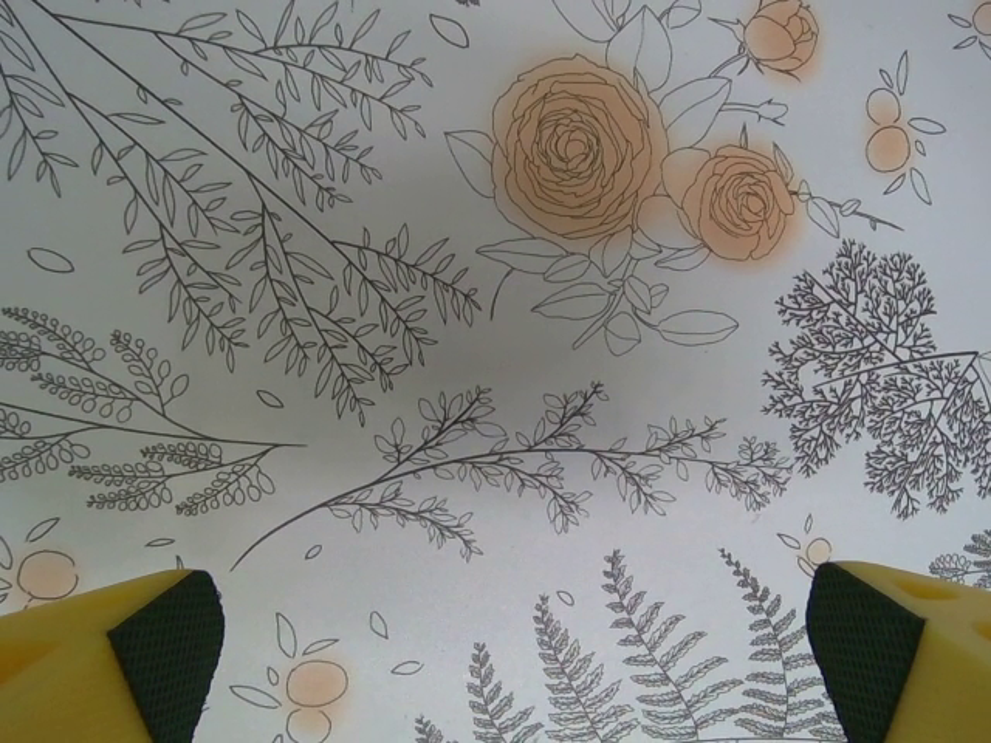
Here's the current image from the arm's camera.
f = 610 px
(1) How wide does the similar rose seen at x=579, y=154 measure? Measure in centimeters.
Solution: It's about 4.0 centimeters across.
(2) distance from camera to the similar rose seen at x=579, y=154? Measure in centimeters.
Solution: Roughly 13.2 centimeters.
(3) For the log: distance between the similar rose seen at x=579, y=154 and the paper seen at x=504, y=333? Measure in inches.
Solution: Best guess: 1.7 inches.
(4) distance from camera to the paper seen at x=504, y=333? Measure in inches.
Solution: That's 5.2 inches.
